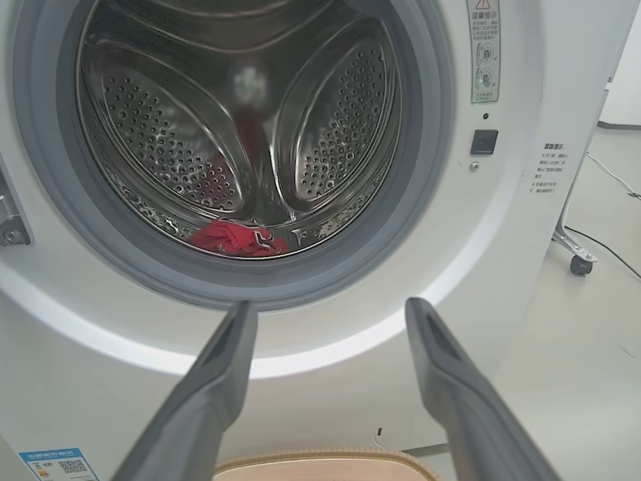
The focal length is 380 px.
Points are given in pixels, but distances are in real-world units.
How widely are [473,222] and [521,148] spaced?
7.5 cm

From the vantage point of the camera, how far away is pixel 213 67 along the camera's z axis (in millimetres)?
572

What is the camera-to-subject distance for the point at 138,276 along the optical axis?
1.067ft

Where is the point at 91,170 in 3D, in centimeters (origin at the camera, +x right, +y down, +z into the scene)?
(-18.5, -5.6, 30.9)

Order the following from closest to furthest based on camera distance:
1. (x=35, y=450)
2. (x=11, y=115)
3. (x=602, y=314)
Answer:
(x=11, y=115) < (x=35, y=450) < (x=602, y=314)

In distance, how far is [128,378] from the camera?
1.151 feet

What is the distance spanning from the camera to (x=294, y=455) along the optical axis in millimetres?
390

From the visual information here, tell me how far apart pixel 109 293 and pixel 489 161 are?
0.35m

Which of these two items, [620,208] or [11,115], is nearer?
[11,115]

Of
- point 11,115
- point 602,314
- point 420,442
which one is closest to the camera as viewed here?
point 11,115

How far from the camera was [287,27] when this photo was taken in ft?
1.73

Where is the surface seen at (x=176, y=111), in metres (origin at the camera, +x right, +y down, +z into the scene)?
(-0.221, -0.197, 0.596)

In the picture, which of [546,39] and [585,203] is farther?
[585,203]

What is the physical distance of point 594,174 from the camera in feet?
5.84

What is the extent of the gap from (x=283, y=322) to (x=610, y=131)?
335.5 centimetres

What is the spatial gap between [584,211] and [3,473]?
5.712 feet

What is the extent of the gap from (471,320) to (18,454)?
0.51 m

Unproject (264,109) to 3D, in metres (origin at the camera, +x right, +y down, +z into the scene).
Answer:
(-0.087, -0.204, 0.608)

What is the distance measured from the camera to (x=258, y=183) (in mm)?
632

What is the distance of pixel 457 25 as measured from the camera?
277 millimetres

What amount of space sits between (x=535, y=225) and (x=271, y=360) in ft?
0.96

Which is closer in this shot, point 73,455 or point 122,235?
point 122,235

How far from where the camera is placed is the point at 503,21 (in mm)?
279
